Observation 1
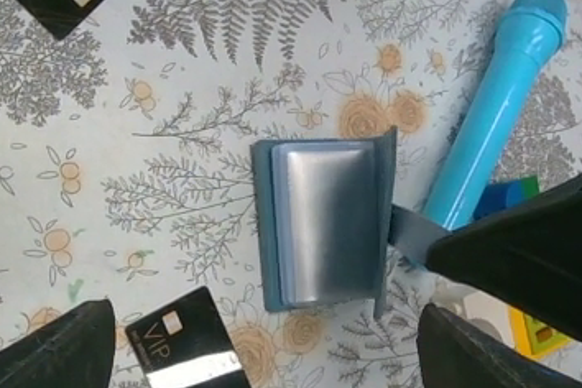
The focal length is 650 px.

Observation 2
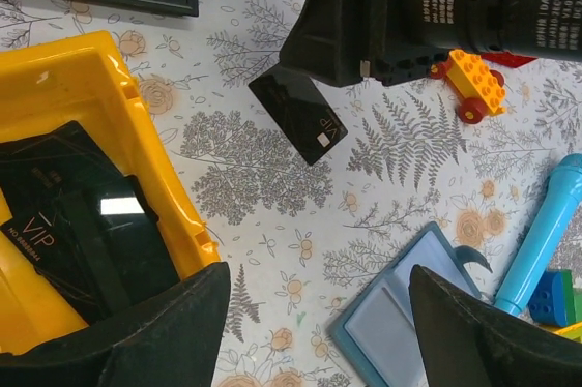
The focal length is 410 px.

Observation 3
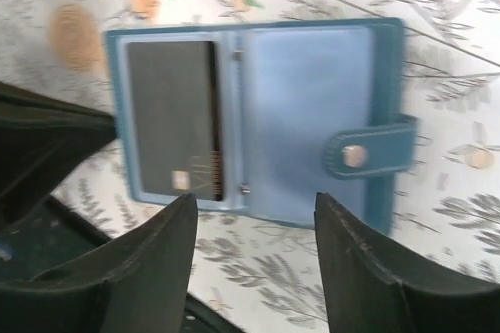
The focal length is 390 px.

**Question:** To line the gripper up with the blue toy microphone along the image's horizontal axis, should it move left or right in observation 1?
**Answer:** right

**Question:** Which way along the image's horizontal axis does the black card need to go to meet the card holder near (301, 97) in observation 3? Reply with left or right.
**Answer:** right

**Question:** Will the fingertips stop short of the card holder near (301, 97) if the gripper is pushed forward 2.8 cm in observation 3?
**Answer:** yes

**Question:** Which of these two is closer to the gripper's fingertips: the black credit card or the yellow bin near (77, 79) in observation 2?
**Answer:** the yellow bin

